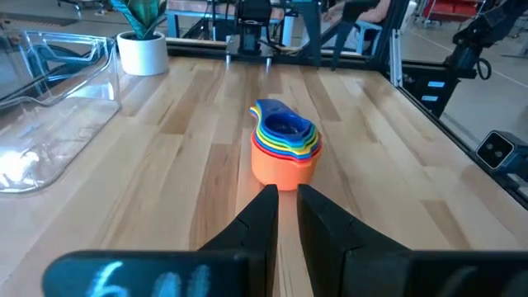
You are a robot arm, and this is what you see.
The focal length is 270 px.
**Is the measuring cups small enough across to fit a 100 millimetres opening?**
yes

